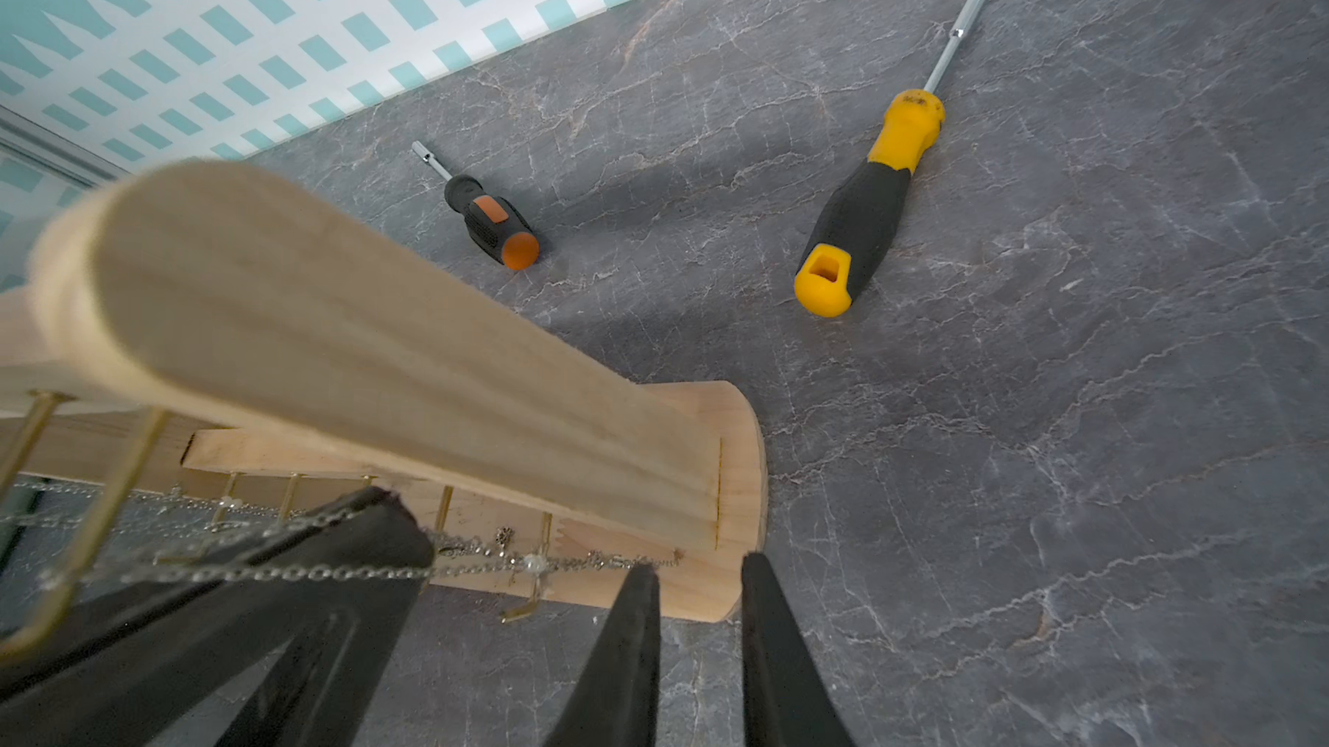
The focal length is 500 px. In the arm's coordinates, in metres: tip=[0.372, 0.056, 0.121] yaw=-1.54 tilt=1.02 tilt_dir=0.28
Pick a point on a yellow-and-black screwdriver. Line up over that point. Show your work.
Yellow-and-black screwdriver: pixel (864, 209)
Where the gripper would land: (806, 613)
Gap right in the picture: about 0.044 m
Gap up in the picture: about 0.145 m
Picture right, in the arm's axes = (cos(yaw), sin(yaw)) = (cos(-1.54), sin(-1.54)) = (0.031, -1.000)
Picture up, in the arm's axes = (-sin(yaw), cos(yaw)) = (1.000, 0.031)
Move = gap right * picture right + gap up * picture up = 0.044 * (0.031, -1.000) + 0.145 * (1.000, 0.031) = (0.146, -0.040) m
Goal = tip + move = (0.372, 0.056) + (0.146, -0.040) = (0.518, 0.016) m
Length of the move = sqrt(0.146^2 + (-0.040)^2) = 0.151 m
Lined up to begin with (within 0.02 m)? 0.151 >= 0.02, so no
